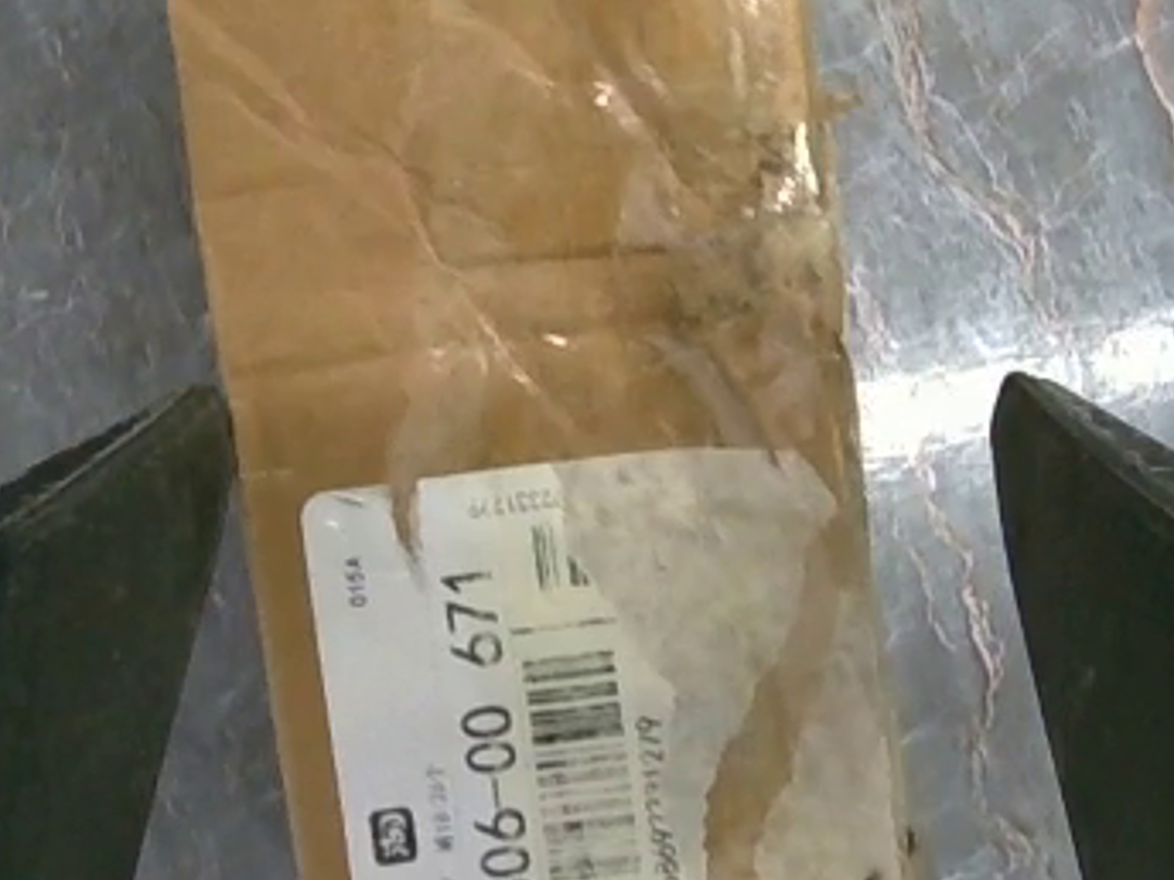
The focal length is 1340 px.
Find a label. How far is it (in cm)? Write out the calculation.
Position in the image: (523, 857)
Opposite edges: (344, 800), (668, 755)
Size in the image = √((668 - 344)² + (800 - 755)²) = 327 px
Actual size ≈ 3.8 cm
Depth = focal length · actual size / size in the image = 1340 · 3.8 / 327 = 15.6 cm
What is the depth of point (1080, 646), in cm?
11.7
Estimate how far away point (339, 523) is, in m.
0.15
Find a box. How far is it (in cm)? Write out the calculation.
Position in the image: (503, 100)
Opposite edges: (242, 450), (846, 386)
Size in the image = √((846 - 242)² + (450 - 386)²) = 607 px
Actual size ≈ 6.8 cm
Depth = focal length · actual size / size in the image = 1340 · 6.8 / 607 = 15.0 cm
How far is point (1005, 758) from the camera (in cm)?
23.2
